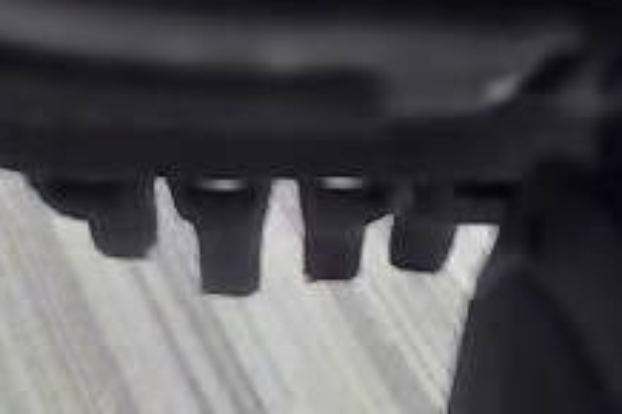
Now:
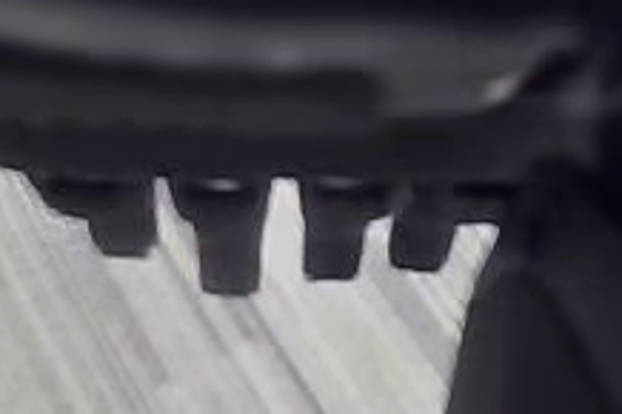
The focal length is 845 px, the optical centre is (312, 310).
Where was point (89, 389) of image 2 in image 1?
out of view
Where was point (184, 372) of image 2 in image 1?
out of view
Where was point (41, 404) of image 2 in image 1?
out of view
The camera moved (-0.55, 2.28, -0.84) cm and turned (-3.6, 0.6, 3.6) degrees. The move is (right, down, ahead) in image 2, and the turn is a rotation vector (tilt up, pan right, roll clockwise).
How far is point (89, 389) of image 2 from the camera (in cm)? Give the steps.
Same point in image 1: out of view, so can't triangulate
Depth ≈ 58.1 cm
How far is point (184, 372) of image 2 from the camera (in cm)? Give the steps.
Same point in image 1: out of view, so can't triangulate
Depth ≈ 60.4 cm
